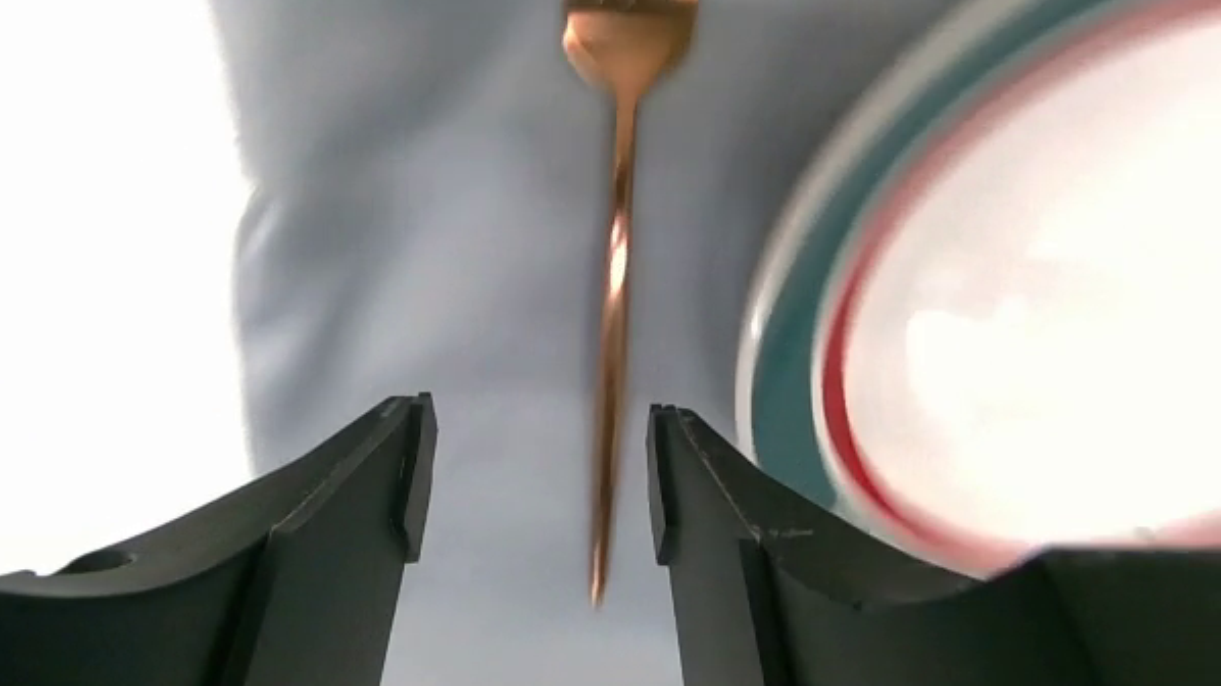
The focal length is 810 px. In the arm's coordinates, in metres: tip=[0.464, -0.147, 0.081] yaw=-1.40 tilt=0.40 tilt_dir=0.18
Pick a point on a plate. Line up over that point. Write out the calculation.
Plate: at (979, 368)
Going straight down, the gripper lands at: (545, 290)
Offset right in the picture ≈ 0.111 m
Offset up in the picture ≈ -0.018 m
Picture right, in the arm's axes = (cos(yaw), sin(yaw)) = (cos(-1.40), sin(-1.40)) = (0.170, -0.985)
Picture up, in the arm's axes = (-sin(yaw), cos(yaw)) = (0.985, 0.170)
Move = offset right × picture right + offset up × picture up = 0.111 × (0.170, -0.985) + (-0.018) × (0.985, 0.170) = (0.001, -0.112) m
Goal = tip + move = (0.464, -0.147) + (0.001, -0.112) = (0.465, -0.259) m
Length of the move = √(0.001² + (-0.112)²) = 0.112 m
Lined up to begin with (within 0.02 m)? 0.112 ≥ 0.02, so no
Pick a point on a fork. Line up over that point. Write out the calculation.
Fork: at (629, 5)
Going straight down, the gripper lands at: (545, 290)
Offset right in the picture ≈ 0.018 m
Offset up in the picture ≈ 0.067 m
Picture right, in the arm's axes = (cos(yaw), sin(yaw)) = (cos(-1.40), sin(-1.40)) = (0.170, -0.985)
Picture up, in the arm's axes = (-sin(yaw), cos(yaw)) = (0.985, 0.170)
Move = offset right × picture right + offset up × picture up = 0.018 × (0.170, -0.985) + 0.067 × (0.985, 0.170) = (0.069, -0.006) m
Goal = tip + move = (0.464, -0.147) + (0.069, -0.006) = (0.533, -0.153) m
Length of the move = √(0.069² + (-0.006)²) = 0.069 m
Lined up to begin with (within 0.02 m)? 0.069 ≥ 0.02, so no
